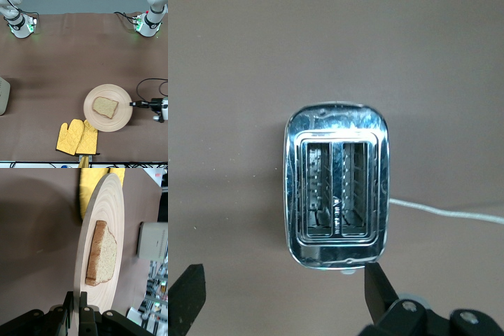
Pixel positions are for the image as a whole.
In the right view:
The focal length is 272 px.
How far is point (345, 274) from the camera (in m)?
0.597
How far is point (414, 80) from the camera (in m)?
0.552
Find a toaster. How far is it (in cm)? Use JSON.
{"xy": [337, 186], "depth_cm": 39.6}
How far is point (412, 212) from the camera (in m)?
0.581
